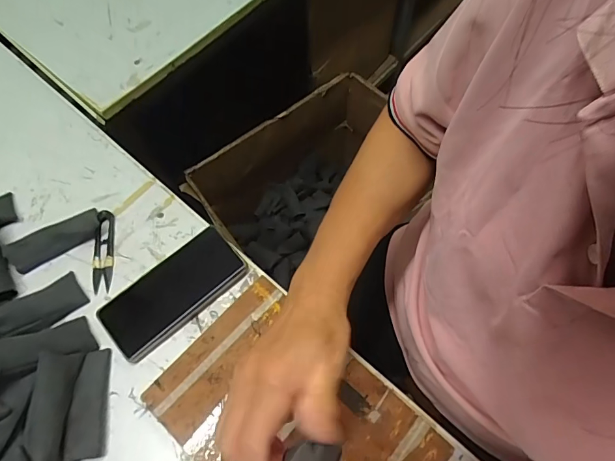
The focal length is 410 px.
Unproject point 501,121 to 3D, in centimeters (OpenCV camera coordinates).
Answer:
(12.3, -6.9, 25.4)

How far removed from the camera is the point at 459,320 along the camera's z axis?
352 millimetres

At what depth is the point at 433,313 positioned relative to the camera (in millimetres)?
380

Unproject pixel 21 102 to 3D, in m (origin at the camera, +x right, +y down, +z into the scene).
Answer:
(-0.396, -0.178, 0.601)

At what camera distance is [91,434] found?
1.372 ft

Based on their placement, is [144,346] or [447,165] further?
[144,346]

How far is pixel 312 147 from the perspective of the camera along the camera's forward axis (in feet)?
3.488

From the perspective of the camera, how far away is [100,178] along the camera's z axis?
0.544 meters

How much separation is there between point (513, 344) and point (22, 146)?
625 mm

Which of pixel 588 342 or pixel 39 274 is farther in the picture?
pixel 39 274

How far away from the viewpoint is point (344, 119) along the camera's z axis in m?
1.036

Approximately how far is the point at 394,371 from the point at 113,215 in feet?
1.394

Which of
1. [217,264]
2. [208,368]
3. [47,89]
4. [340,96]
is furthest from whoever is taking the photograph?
[340,96]

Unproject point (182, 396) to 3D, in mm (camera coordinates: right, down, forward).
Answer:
(-127, 170, 431)

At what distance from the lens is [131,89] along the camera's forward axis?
596 mm

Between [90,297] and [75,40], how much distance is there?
0.395 metres

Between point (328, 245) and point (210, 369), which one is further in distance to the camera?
point (210, 369)

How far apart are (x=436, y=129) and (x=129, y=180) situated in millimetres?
399

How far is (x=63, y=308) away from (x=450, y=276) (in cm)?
41.1

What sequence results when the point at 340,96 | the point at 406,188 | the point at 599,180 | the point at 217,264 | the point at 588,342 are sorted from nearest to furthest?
the point at 599,180, the point at 588,342, the point at 406,188, the point at 217,264, the point at 340,96

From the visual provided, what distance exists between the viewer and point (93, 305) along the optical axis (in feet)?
1.583

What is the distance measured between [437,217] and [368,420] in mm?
220

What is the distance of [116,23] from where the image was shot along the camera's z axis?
2.091ft
